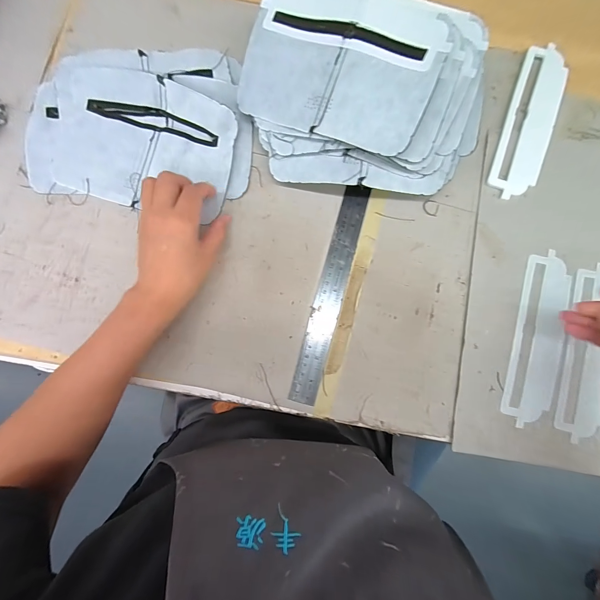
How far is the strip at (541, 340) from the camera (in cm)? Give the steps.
Opposite edges: (554, 250), (520, 427)
Real span ~ 19.6 cm
Apparent span = sqrt((554 - 520)**2 + (427 - 250)**2) = 180 px
Focal length ~ 310 px
Depth = focal length * real span / apparent span = 310 * 19.6 / 180 = 33.8 cm
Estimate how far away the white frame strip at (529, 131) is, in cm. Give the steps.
Opposite edges: (552, 43), (505, 199)
Real span ~ 18.8 cm
Apparent span = sqrt((552 - 505)**2 + (199 - 43)**2) = 163 px
Depth = focal length * real span / apparent span = 310 * 18.8 / 163 = 35.8 cm
